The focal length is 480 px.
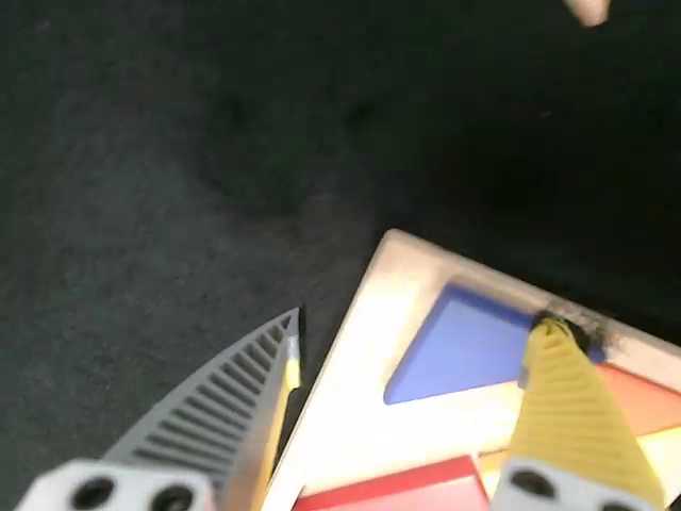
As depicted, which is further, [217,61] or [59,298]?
[59,298]

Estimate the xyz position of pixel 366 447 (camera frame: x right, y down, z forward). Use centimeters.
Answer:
(1.3, 6.6, 16.1)

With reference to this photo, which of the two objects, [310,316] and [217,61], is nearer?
[217,61]

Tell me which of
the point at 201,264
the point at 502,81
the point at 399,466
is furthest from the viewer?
the point at 399,466

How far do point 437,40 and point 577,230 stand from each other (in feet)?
0.20

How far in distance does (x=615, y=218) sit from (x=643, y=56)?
39 millimetres

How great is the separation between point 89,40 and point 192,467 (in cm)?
10.4

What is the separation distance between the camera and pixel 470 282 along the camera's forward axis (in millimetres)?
134

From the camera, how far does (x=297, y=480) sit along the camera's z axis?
0.555 ft

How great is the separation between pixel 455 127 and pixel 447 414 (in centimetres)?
8.8

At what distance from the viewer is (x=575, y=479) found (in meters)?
0.07

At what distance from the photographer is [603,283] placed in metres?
0.13

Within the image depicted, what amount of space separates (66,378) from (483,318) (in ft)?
0.46

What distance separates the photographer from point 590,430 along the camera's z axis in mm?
88

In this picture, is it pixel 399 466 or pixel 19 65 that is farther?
pixel 399 466

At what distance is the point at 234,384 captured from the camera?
99mm

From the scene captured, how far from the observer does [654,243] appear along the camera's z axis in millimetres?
127

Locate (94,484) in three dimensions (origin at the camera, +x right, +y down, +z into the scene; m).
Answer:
(-0.034, 0.034, 0.071)

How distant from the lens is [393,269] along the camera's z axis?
0.442 ft

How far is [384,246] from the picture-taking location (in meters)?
0.13

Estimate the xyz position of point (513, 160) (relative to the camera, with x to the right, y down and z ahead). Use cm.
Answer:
(4.6, -2.2, 12.2)

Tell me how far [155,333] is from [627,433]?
0.13 meters

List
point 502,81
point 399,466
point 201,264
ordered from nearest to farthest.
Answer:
point 502,81 → point 201,264 → point 399,466
